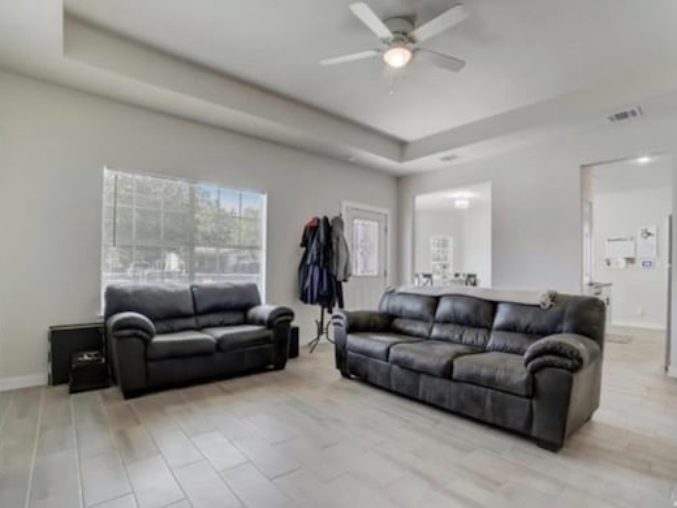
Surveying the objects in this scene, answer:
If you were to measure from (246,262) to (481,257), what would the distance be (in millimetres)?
6643

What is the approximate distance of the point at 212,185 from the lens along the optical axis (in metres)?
4.74

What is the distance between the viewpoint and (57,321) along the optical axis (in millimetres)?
3737

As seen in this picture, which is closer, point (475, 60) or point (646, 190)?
point (475, 60)

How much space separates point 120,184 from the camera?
13.5 feet

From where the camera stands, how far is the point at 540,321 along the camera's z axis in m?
3.01

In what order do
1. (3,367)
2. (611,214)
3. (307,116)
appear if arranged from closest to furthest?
(3,367) → (307,116) → (611,214)

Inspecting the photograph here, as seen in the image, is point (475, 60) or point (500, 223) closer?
point (475, 60)

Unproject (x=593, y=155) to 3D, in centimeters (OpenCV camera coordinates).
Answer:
(312, -120, 448)

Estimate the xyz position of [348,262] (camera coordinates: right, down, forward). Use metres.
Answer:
(0.15, 0.12, 5.33)

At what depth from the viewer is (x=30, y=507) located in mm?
1839

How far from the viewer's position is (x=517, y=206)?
5.20 meters

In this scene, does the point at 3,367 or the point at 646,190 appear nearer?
the point at 3,367

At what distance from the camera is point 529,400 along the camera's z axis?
239 centimetres

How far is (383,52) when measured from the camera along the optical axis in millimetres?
2979

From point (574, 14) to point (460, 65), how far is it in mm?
877

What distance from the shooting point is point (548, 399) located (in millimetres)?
2299

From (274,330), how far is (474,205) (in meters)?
7.02

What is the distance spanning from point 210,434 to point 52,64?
3.26 m

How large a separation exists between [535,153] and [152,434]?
17.3ft

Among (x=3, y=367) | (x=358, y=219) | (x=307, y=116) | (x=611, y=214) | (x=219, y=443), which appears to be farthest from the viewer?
(x=611, y=214)

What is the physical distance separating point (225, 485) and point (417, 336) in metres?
2.25

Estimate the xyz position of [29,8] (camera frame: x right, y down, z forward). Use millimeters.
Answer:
(-2001, -1595, 2592)
